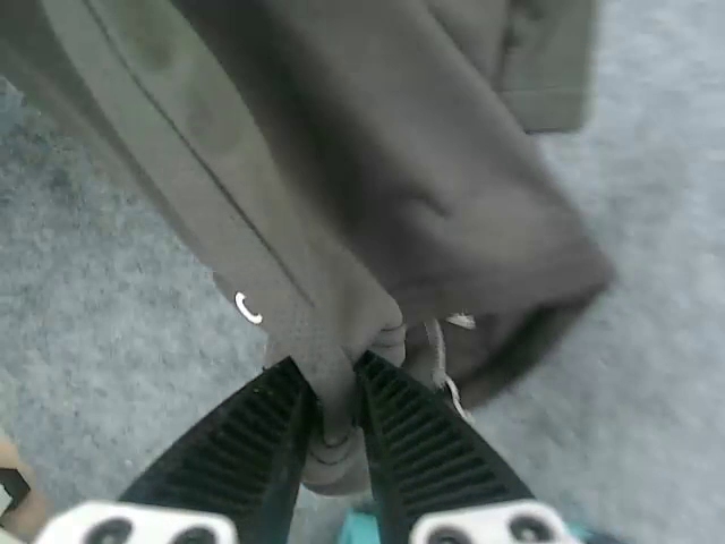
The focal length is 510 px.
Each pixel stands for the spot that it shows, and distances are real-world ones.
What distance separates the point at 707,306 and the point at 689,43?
125 mm

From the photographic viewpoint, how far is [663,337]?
0.257 meters

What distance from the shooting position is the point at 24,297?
21.1 centimetres

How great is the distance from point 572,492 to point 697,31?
233 mm

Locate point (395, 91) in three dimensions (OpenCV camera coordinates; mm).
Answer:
(8, -67, 188)

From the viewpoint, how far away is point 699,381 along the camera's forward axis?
26.8 centimetres

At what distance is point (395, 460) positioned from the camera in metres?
0.092

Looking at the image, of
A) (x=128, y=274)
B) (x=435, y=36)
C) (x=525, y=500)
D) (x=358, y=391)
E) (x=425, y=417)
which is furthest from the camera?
(x=128, y=274)

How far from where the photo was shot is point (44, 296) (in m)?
0.213

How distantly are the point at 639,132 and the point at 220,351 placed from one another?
0.210 metres

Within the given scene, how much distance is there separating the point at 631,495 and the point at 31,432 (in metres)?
0.307

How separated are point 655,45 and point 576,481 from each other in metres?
0.218

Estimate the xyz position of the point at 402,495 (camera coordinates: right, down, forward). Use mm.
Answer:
(5, 36, 84)

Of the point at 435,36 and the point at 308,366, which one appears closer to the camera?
the point at 308,366

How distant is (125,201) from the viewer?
206 millimetres

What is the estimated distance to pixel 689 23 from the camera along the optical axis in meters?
0.214

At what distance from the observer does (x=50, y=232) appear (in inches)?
8.09

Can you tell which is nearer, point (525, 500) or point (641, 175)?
point (525, 500)

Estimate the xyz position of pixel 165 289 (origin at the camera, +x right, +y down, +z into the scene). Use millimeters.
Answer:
(-89, 7, 219)

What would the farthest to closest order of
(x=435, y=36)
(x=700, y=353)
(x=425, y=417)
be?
(x=700, y=353) > (x=435, y=36) > (x=425, y=417)

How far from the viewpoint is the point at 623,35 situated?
0.697 ft

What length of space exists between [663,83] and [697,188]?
5.2 centimetres

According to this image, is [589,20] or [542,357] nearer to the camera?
[589,20]
